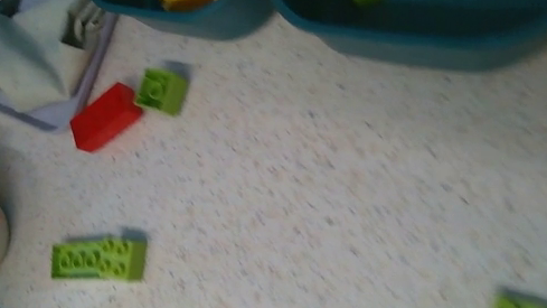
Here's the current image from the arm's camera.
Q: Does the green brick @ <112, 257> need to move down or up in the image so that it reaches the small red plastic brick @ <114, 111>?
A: up
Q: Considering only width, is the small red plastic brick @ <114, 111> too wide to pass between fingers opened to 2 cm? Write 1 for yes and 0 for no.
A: 1
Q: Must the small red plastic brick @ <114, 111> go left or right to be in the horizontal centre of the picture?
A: right
